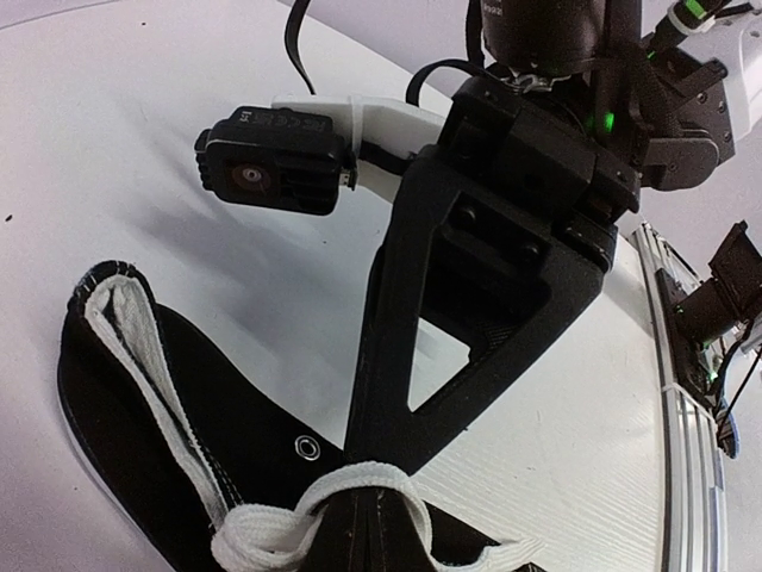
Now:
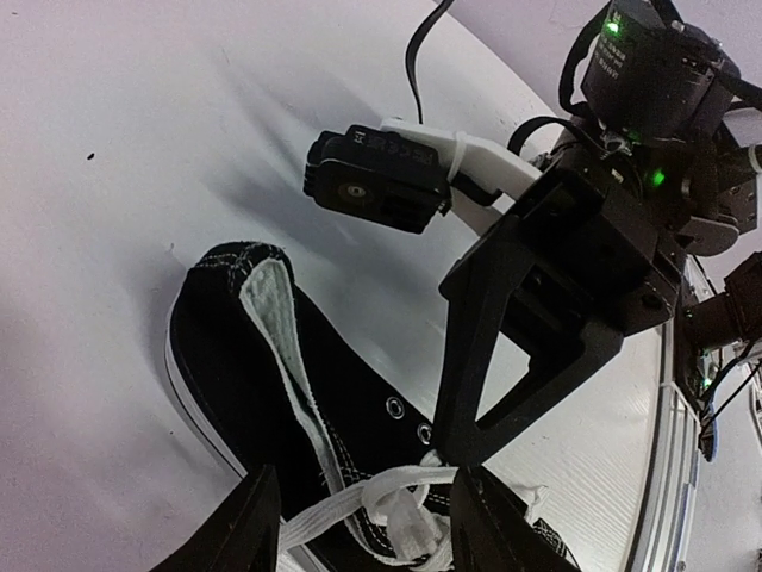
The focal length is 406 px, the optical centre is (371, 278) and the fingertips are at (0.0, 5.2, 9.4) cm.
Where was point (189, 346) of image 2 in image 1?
[71, 387]
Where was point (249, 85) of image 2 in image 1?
[165, 133]
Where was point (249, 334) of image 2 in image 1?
[107, 361]
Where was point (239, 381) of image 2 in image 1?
[120, 423]
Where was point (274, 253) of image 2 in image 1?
[123, 269]
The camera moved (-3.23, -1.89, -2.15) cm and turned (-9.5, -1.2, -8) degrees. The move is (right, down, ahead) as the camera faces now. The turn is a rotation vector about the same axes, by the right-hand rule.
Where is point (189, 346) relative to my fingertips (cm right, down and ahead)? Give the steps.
Same point in image 1: (71, 387)
Lens distortion: too large to triangulate
Estimated depth ≈ 12.5 cm
Right of the camera ≈ -6.0 cm
Down from the camera ≈ 2.3 cm
From the fingertips = (right, down, depth) − fingertips = (-6.0, 2.3, 12.5) − (0.0, 5.2, 9.4) = (-6.0, -2.9, 3.1) cm
Between the fingers? no
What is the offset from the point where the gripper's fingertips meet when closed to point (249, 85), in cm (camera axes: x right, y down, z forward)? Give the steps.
Same point in image 1: (165, 133)
Lens distortion: too large to triangulate
Estimated depth ≈ 23.2 cm
Right of the camera ≈ -7.8 cm
Down from the camera ≈ -12.4 cm
From the fingertips = (right, down, depth) − fingertips = (-7.8, -12.4, 23.2) − (0.0, 5.2, 9.4) = (-7.8, -17.6, 13.8) cm
Between the fingers? no
